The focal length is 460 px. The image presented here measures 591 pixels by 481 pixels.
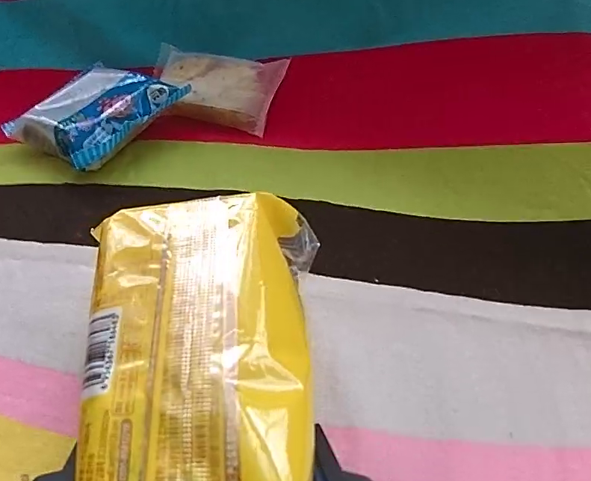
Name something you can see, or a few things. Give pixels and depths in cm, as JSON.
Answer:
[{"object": "large yellow snack pack", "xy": [196, 391], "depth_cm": 8.6}, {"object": "blue snack pack", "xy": [95, 118], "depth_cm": 22.0}]

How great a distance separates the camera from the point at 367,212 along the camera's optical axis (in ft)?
0.680

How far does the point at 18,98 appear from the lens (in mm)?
270

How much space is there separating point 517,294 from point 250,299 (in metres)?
0.127

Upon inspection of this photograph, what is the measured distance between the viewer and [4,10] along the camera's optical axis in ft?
0.886

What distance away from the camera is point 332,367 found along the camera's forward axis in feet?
0.487

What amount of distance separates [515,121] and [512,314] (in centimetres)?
10.3

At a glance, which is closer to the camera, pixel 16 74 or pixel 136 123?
pixel 136 123

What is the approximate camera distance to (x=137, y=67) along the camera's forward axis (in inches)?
10.77

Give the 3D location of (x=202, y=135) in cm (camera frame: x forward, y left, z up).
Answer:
(24.9, 5.0, 6.0)

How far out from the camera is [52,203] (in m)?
0.208

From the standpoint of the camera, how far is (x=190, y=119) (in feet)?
0.840

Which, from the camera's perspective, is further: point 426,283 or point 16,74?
point 16,74

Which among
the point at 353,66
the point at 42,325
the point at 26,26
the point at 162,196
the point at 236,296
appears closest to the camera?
the point at 236,296

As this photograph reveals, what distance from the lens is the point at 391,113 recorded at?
0.772 ft

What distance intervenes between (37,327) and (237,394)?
110 mm

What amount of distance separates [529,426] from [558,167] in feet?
0.419

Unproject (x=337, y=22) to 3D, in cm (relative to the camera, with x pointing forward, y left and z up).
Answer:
(24.3, -2.9, 12.5)
